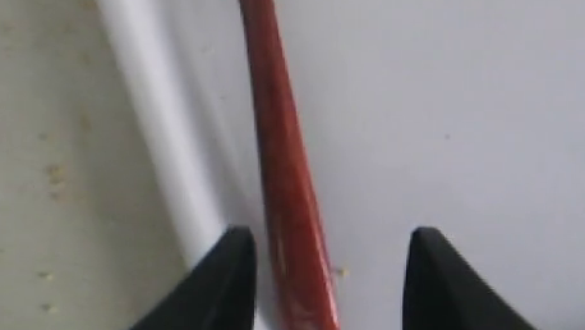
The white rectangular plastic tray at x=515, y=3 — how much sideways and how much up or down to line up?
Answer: right: 4.9 cm / up: 3.8 cm
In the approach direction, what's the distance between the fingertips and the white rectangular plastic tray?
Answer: around 6.8 cm
